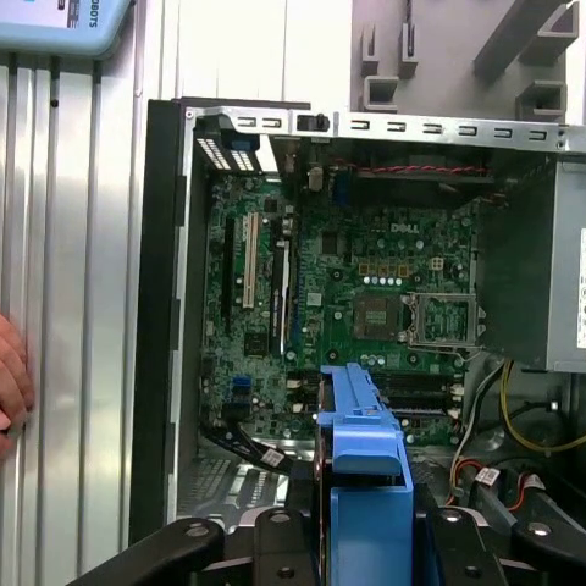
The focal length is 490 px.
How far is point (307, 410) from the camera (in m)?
0.437
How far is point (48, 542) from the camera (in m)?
0.463
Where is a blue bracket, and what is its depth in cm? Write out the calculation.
Pixel: (370, 512)
Endpoints: (335, 478), (409, 472)
Size in the image = √((409 − 335)² + (478 − 472)²) = 74 px
Actual size ≈ 2.0 cm
Depth = focal length × actual size / size in the image = 490 × 2.0 / 74 = 13.2 cm
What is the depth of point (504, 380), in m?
0.431
